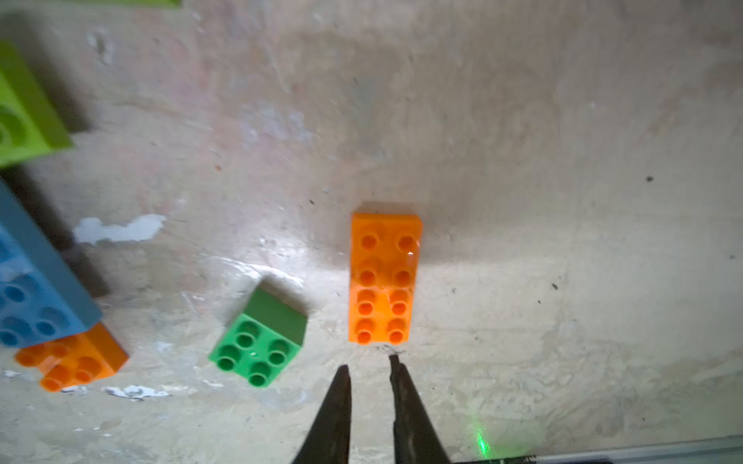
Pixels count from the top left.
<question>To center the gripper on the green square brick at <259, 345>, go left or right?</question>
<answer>left</answer>
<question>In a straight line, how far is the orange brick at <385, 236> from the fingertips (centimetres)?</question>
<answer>5.3 centimetres</answer>
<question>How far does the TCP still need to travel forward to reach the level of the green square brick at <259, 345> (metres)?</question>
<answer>0.023 metres</answer>
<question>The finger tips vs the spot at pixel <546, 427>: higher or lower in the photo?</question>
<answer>higher</answer>
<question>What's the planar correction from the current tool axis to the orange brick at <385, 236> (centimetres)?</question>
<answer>right: 0.6 centimetres and up: 3.4 centimetres</answer>
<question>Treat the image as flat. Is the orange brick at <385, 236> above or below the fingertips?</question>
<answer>above</answer>
